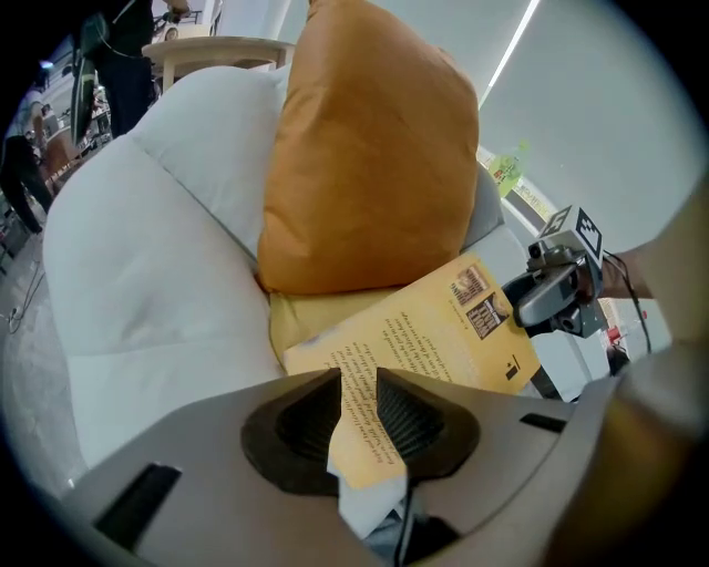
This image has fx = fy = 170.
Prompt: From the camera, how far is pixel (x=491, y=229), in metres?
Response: 0.369

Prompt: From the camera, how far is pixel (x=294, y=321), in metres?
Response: 0.199

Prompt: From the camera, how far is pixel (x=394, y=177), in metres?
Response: 0.172

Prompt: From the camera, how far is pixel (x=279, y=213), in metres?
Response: 0.160

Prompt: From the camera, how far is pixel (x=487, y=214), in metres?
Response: 0.353

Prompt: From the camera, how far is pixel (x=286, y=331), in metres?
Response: 0.191

